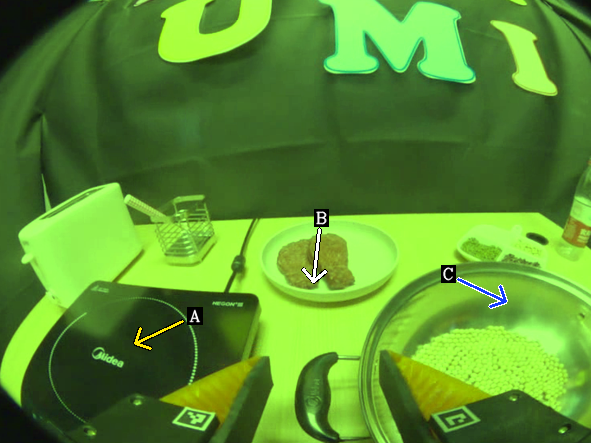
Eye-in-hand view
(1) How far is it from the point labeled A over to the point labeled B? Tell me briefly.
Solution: It's about 0.245 m.
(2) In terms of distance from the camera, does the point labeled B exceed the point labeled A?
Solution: yes
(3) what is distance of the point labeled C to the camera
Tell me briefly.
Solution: The camera is 0.208 m from the point labeled C.
